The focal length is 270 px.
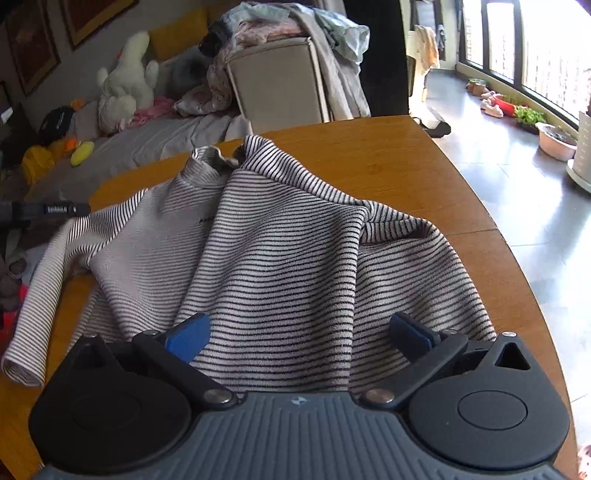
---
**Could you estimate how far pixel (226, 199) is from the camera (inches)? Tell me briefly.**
It's 9.1 inches away.

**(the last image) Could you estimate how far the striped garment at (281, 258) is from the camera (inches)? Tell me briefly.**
Somewhere near 7.5 inches.

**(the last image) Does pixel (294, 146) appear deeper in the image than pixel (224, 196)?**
Yes.

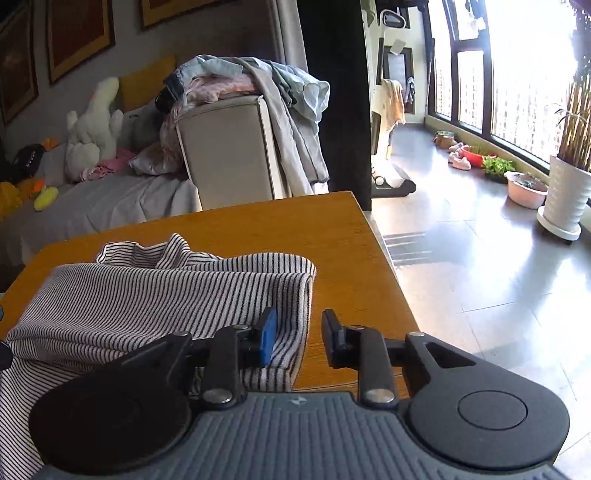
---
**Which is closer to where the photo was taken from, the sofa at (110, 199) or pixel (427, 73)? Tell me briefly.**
Looks like the sofa at (110, 199).

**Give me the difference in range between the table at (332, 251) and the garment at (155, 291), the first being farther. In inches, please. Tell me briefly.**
Just about 3.9 inches.

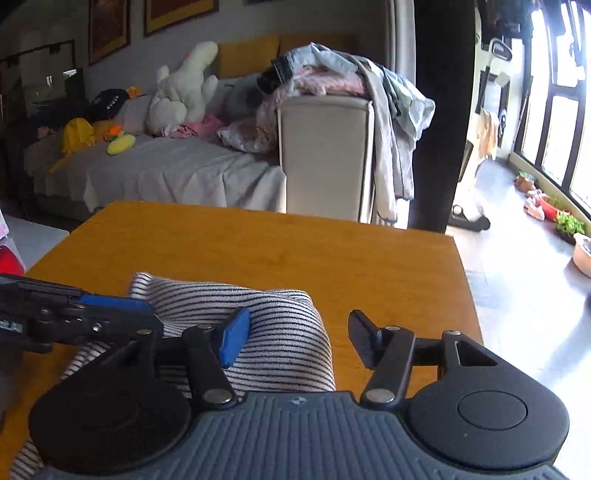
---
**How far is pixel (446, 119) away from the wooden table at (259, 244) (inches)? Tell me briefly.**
approx 40.8 inches

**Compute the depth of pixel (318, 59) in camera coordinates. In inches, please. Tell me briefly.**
Pixel (318, 59) sits about 23.6 inches away.

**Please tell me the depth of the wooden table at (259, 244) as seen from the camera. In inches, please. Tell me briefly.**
Approximately 12.5 inches.

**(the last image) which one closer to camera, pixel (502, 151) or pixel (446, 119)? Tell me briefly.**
Should be pixel (446, 119).

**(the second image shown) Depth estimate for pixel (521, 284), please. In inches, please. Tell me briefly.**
I'd say 33.3 inches.

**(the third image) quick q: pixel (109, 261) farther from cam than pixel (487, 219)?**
No.

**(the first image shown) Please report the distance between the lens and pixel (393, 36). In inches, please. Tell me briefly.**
Its depth is about 34.6 inches.

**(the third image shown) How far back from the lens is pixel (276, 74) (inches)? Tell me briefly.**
It's about 26.6 inches away.

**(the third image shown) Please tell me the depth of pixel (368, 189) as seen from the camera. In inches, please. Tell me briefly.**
It's roughly 29.1 inches from the lens.

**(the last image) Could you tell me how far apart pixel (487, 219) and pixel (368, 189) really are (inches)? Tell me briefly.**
Approximately 41.8 inches.

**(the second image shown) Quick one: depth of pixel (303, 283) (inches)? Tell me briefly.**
That's 6.2 inches.

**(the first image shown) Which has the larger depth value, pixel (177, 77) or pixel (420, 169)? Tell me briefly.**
Pixel (177, 77) is further.

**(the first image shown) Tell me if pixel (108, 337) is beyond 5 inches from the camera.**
Yes.

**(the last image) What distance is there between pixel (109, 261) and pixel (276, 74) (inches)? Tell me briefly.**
That's roughly 26.3 inches.

